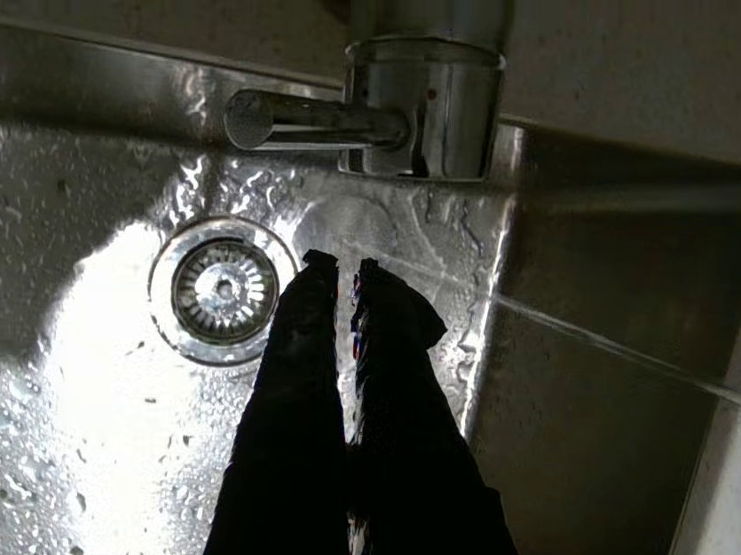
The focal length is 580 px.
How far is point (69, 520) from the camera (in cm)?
47.7
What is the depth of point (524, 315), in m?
0.462
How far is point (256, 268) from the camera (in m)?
0.467
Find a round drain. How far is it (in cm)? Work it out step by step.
Position in the image: (224, 262)
Endpoints: (188, 357), (244, 220)
Size in pixels = sqrt((244 - 188)^2 + (357 - 220)^2) = 148 px
Physical size ≈ 11.9 cm
Distance = focal length * physical size / size in pixels = 580 * 11.9 / 148 = 46.6 cm
